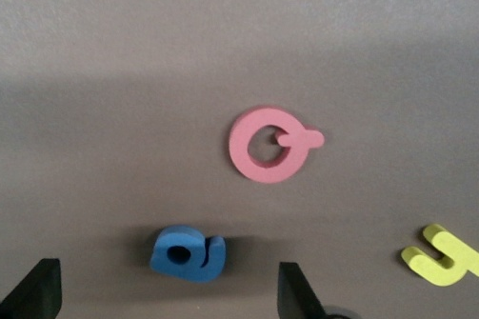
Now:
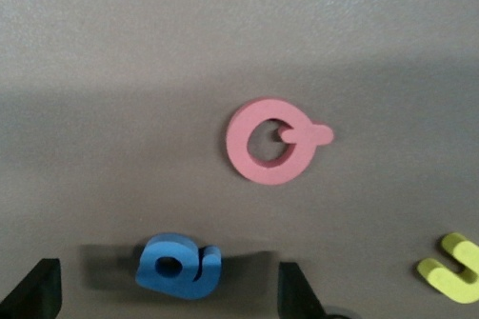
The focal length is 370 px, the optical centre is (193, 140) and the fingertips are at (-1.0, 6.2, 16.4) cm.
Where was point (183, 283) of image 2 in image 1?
[192, 269]
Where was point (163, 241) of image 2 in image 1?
[173, 232]
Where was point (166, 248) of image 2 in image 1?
[176, 238]
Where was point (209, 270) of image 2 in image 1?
[215, 258]
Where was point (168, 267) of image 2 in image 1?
[177, 254]
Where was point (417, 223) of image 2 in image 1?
[401, 215]
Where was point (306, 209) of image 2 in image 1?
[301, 204]
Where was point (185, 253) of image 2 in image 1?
[193, 243]
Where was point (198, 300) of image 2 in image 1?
[205, 282]
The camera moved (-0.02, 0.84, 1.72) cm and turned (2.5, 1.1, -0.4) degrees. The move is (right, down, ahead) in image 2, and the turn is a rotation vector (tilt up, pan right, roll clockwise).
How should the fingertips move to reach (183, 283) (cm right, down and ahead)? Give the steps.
Same point in image 1: (192, 269)
Lens distortion: small
Without the rotation = (192, 269) rotated by (-2.5, -1.1, 0.4) degrees = (184, 287)
Parallax in y = 287 − 283 = 4 px, too small to triangulate
Estimated depth ≈ 14.8 cm
Right of the camera = (x − centre x) × depth / focal length = (183 − 193) × 14.8 / 370 = -0.4 cm
Down from the camera = (y − centre y) × depth / focal length = (283 − 140) × 14.8 / 370 = 5.7 cm
Offset = (right, down, depth) − fingertips = (-0.4, 5.7, 14.8) − (-1.0, 6.2, 16.4) = (0.6, -0.5, -1.6) cm
Between the fingers? yes
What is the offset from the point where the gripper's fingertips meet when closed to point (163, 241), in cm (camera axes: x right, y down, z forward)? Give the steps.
Same point in image 1: (173, 232)
Lens distortion: small
Without the rotation = (173, 232) rotated by (-2.5, -1.1, 0.4) degrees = (165, 249)
Parallax in y = 249 − 241 = 8 px, too small to triangulate
Estimated depth ≈ 14.6 cm
Right of the camera = (x − centre x) × depth / focal length = (163 − 193) × 14.6 / 370 = -1.2 cm
Down from the camera = (y − centre y) × depth / focal length = (241 − 140) × 14.6 / 370 = 4.0 cm
Offset = (right, down, depth) − fingertips = (-1.2, 4.0, 14.6) − (-1.0, 6.2, 16.4) = (-0.2, -2.2, -1.8) cm
Between the fingers? no
